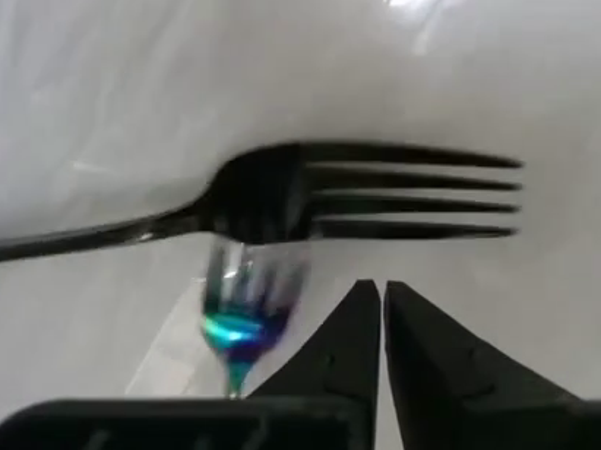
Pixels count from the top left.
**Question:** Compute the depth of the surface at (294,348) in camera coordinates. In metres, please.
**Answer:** Estimated at 0.134 m.

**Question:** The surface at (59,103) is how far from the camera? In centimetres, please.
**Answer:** 9.7 cm.

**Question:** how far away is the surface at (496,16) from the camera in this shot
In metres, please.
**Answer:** About 0.090 m from the camera.

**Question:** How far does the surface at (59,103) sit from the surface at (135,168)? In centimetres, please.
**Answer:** Best guess: 1.9 cm.

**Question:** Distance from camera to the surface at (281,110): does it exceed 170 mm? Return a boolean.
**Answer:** false

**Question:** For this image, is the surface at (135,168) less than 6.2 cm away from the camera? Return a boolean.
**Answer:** false

